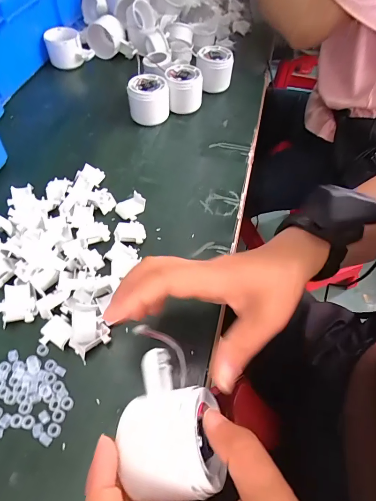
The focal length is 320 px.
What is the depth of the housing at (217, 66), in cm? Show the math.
Endpoints: (215, 45), (214, 93)
True span ≈ 8.2 cm
Span in pixels = √((215 - 214)² + (93 - 45)²) = 48 px
Depth = focal length · true span / span in pixels = 320 · 8.2 / 48 = 54.7 cm
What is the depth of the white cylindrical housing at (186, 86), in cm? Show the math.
Endpoints: (183, 64), (183, 115)
True span ≈ 8.0 cm
Span in pixels = 115 - 64 = 51 px
Depth = focal length · true span / span in pixels = 320 · 8.0 / 51 = 50.2 cm
